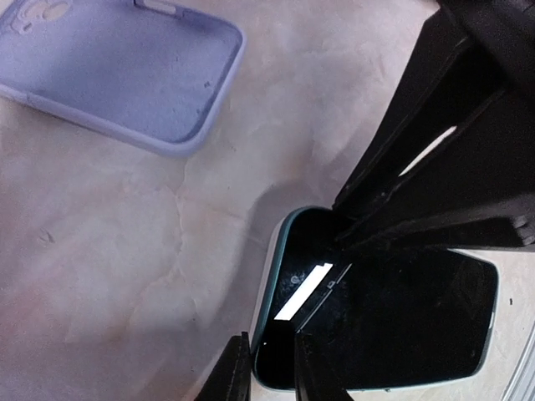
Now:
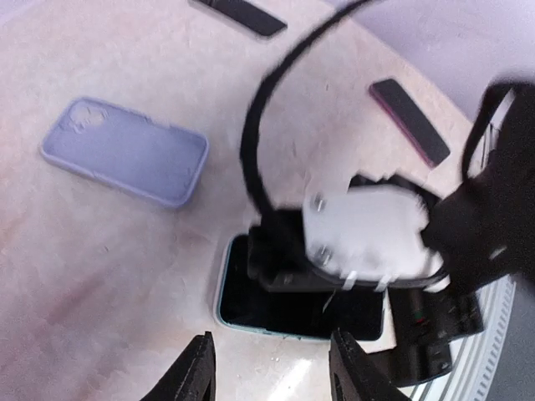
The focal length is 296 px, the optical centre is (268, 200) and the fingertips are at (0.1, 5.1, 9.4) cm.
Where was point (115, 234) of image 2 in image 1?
[65, 207]
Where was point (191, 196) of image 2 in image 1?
[209, 132]
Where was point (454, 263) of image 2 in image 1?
out of view
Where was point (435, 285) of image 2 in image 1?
out of view
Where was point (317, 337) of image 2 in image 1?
[416, 384]
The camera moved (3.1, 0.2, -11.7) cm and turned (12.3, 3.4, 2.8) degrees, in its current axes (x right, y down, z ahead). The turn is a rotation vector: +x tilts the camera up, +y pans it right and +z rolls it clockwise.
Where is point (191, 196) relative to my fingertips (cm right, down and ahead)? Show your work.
Same point in image 1: (209, 132)
Lens distortion: small
With the camera's turn undone = (209, 132) rotated by (-12.3, -3.4, -2.8) degrees = (190, 200)
Disparity in y = 200 - 196 = 4 px, too small to triangulate
Depth ≈ 24.1 cm
Right of the camera ≈ -6.4 cm
Down from the camera ≈ -0.4 cm
Offset = (right, down, depth) - fingertips = (-6.4, -0.4, 24.1) - (0.1, 5.1, 9.4) = (-6.5, -5.5, 14.7) cm
Between the fingers? no
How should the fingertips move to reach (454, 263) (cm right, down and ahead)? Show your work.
Same point in image 1: out of view, so can't triangulate
Depth ≈ 12.0 cm
Right of the camera ≈ 8.9 cm
Down from the camera ≈ 3.0 cm
Offset = (right, down, depth) - fingertips = (8.9, 3.0, 12.0) - (0.1, 5.1, 9.4) = (8.8, -2.1, 2.6) cm
Between the fingers? no
